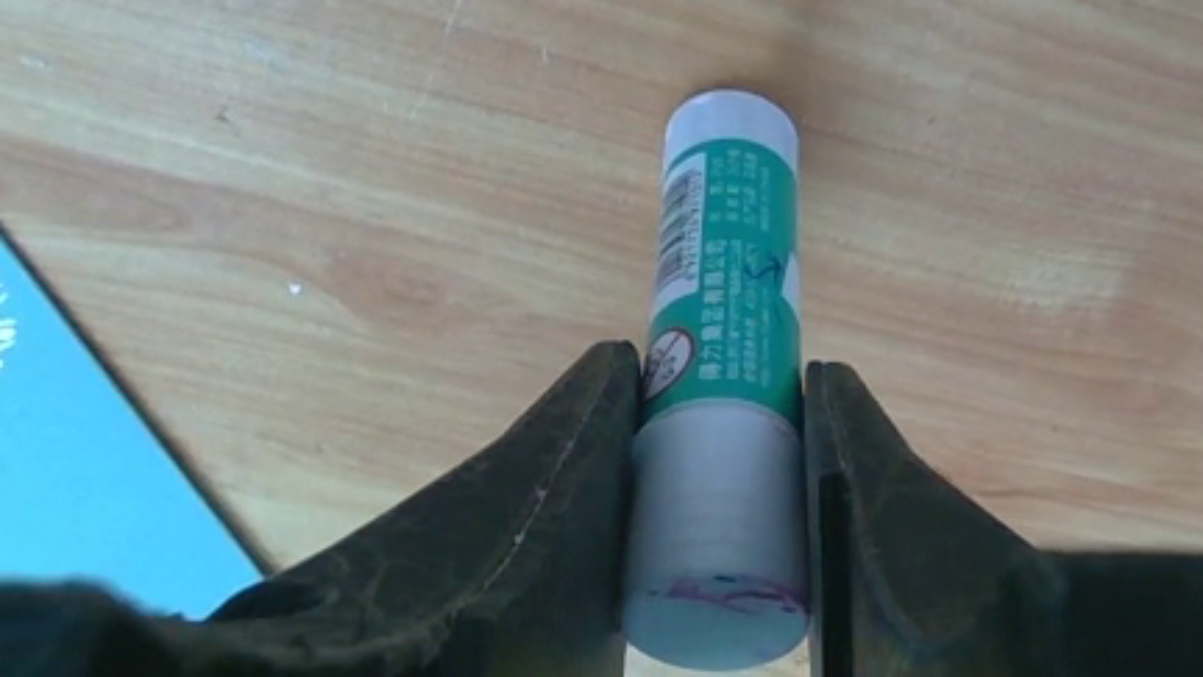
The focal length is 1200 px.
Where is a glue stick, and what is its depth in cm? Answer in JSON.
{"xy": [717, 447], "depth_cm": 12.5}
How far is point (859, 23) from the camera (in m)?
0.177
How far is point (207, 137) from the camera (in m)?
0.181
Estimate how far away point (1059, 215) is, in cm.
19.4
